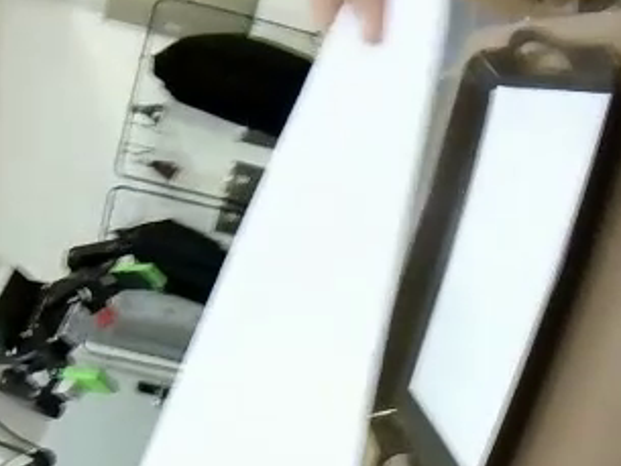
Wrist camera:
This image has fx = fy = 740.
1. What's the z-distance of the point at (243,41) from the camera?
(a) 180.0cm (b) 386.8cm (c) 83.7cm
b
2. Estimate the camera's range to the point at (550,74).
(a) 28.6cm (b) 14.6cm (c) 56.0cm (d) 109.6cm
c
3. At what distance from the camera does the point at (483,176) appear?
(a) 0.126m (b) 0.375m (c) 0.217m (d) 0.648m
d
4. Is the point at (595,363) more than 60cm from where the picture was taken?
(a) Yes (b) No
b
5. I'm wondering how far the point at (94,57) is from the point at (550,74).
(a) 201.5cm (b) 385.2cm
b
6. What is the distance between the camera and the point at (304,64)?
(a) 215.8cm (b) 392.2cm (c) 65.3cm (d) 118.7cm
b
